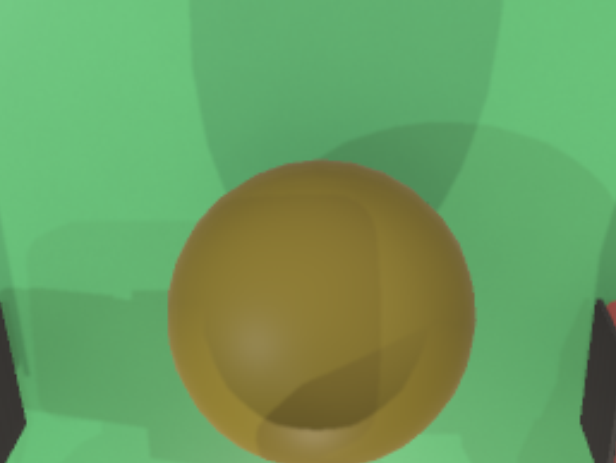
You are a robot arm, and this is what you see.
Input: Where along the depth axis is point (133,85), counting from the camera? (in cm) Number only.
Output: 12.6
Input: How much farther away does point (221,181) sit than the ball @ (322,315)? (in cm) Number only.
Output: 3.5
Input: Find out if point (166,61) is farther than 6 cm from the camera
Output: Yes
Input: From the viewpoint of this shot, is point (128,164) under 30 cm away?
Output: Yes
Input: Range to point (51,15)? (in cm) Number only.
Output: 12.2
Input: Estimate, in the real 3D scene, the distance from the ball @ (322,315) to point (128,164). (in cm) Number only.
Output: 4.8
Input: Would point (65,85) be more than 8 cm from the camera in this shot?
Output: Yes
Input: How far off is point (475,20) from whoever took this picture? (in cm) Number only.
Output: 11.9
